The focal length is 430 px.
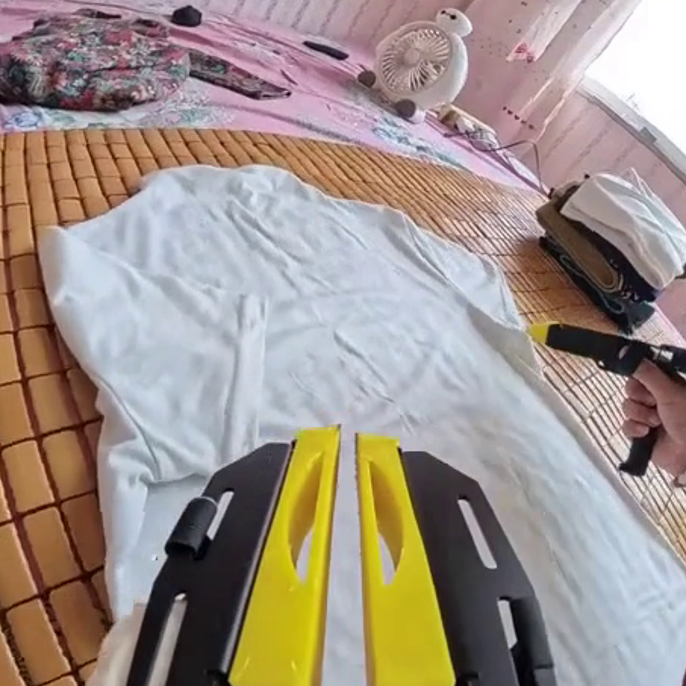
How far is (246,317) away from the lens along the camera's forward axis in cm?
30.1

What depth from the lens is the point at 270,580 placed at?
7.0cm

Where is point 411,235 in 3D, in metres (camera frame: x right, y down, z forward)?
(0.077, -0.125, 0.487)

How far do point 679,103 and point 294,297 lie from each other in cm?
186.4

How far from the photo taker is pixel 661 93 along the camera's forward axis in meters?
1.276

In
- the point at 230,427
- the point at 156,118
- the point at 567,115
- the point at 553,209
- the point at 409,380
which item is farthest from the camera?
the point at 567,115

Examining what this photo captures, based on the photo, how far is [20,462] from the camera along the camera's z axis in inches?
6.77

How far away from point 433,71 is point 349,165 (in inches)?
21.46

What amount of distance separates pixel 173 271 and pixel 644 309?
2.441 feet

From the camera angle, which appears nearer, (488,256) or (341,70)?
(488,256)

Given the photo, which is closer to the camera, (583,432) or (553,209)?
(583,432)

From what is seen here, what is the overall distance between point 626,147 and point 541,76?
413mm

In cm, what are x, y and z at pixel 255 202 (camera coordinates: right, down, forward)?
(-8.4, -13.7, 40.1)

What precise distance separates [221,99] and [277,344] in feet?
1.601

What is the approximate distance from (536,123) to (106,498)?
6.151 ft

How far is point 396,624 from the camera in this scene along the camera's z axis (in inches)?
2.42

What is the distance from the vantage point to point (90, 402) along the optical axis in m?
0.211

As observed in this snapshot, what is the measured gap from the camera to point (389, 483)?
9.6cm

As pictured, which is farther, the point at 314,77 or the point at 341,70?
the point at 341,70

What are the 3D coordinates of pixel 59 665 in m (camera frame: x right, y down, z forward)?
(-0.123, 0.127, 0.121)

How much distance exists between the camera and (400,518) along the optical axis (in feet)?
0.283

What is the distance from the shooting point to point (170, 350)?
0.257 m

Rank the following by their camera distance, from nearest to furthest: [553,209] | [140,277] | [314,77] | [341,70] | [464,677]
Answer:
[464,677], [140,277], [553,209], [314,77], [341,70]
